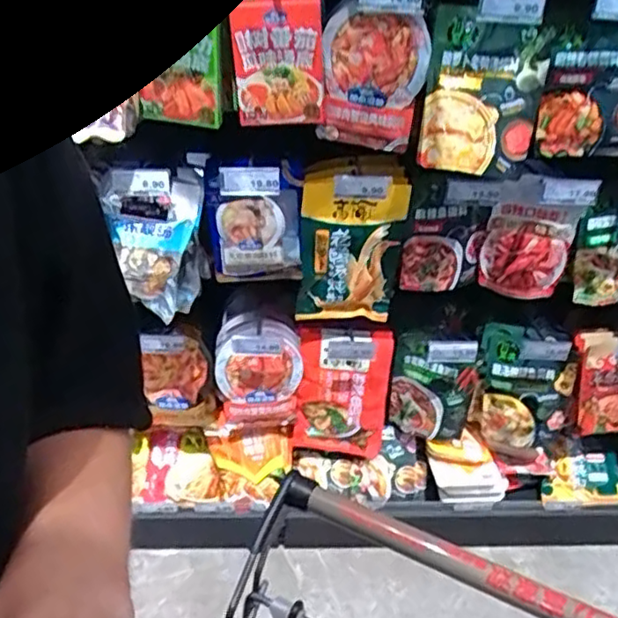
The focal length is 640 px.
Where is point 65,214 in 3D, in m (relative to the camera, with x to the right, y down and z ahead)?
(-0.114, -0.044, 0.301)

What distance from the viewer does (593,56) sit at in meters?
0.944

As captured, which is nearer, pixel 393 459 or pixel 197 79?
pixel 197 79

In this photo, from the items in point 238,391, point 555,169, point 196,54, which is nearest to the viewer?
point 196,54

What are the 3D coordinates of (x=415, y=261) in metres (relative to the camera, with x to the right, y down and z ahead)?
(0.210, -0.095, 1.265)

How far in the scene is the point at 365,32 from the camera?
38.79 inches

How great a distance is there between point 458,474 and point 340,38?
945 millimetres

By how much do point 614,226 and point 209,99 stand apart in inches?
30.71

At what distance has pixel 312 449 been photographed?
1.442 m

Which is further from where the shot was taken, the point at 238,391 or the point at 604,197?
the point at 238,391

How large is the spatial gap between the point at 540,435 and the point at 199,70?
102.9 cm

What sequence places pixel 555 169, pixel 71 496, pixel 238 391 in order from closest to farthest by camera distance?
1. pixel 71 496
2. pixel 555 169
3. pixel 238 391

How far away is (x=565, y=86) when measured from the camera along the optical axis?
1002 mm

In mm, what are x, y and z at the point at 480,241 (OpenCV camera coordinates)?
(343, -135, 1278)

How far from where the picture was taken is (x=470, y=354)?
50.43 inches

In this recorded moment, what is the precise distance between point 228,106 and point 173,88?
0.145 metres

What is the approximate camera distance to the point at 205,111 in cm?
102.4

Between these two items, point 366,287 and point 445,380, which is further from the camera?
point 445,380

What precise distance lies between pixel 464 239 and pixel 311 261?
307 millimetres

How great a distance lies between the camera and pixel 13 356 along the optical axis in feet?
0.928

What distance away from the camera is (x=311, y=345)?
134.3 cm

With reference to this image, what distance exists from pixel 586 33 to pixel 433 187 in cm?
34.5

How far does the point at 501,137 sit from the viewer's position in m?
0.992
